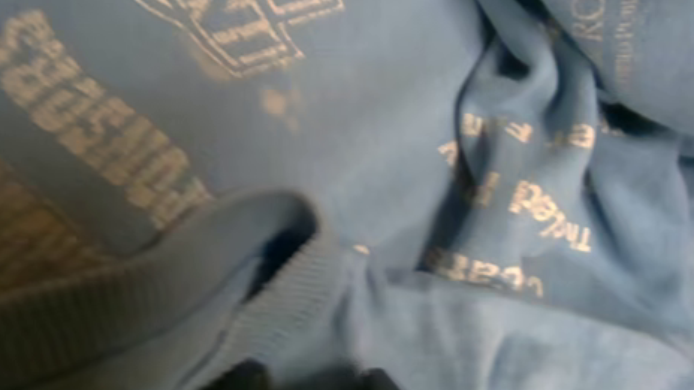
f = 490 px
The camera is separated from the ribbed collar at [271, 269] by 10.3 cm.
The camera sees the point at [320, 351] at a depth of 10.8 cm.
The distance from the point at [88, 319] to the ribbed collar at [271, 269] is 3.7 cm.
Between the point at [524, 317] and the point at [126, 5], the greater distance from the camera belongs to the point at [524, 317].
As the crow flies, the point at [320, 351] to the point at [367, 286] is 2.0 cm.
